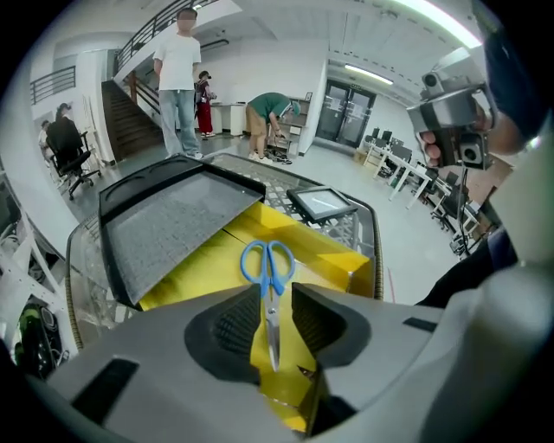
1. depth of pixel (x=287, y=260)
181 mm
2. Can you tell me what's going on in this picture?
A gripper is positioned around a pair of blue-handled scissors above a yellow container on a table, with several people in a bright office-like room behind.
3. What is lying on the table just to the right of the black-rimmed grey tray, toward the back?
A flat, dark-framed rectangular object
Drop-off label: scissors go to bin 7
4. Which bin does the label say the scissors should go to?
Bin 7
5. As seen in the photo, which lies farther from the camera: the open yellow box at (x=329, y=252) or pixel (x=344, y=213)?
pixel (x=344, y=213)
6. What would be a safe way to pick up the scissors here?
By the handles, with the blades closed
